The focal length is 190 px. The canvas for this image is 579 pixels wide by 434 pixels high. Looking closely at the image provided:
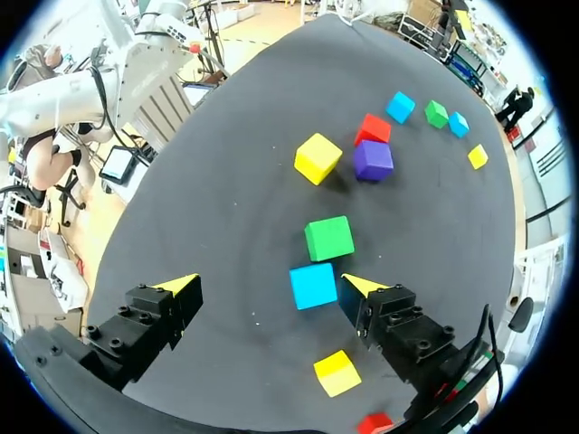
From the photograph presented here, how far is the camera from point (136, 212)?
0.178 meters

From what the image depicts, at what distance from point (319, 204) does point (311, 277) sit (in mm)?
73

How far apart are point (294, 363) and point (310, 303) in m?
0.078

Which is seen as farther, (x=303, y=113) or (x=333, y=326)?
(x=303, y=113)

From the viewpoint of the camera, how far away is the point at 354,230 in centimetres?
17.0

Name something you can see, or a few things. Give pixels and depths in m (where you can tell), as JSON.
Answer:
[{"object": "small green cube", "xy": [330, 237], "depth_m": 0.138}, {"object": "half-hidden red cube", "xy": [375, 423]}, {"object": "small yellow cube", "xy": [336, 372]}, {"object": "small solid blue cube", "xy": [314, 286], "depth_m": 0.128}, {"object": "dark purple cube", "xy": [373, 160], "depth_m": 0.156}, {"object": "bright red cube", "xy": [373, 129], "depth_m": 0.166}]

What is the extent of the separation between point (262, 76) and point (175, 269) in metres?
0.277

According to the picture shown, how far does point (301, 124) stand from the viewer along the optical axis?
0.668 ft

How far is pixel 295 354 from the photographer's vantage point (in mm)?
138

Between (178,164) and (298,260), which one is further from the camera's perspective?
(178,164)

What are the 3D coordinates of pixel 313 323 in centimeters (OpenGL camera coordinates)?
(3.3, -10.1, -14.7)

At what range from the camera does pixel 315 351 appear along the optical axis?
139 millimetres

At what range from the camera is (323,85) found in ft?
0.737

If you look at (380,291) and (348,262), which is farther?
(348,262)

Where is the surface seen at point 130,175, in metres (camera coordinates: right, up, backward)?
(-0.651, 0.153, -0.663)

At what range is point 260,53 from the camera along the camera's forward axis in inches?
10.00

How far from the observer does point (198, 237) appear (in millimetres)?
170

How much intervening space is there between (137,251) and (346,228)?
0.692 feet
